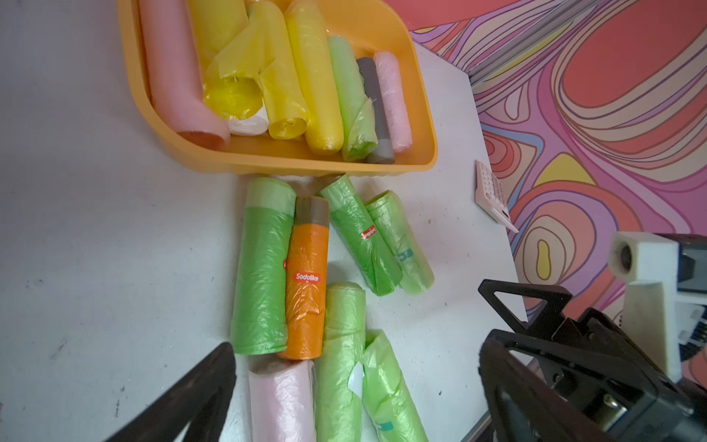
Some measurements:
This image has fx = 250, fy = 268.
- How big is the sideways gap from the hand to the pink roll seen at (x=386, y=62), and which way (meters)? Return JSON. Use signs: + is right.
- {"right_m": 0.050}
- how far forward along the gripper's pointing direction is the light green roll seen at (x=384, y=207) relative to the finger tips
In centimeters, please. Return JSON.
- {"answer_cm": 22.7}
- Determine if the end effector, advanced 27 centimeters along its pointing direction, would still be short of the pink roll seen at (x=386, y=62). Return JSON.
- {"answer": true}
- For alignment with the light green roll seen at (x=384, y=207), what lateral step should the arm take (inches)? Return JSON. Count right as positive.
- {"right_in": 1.5}
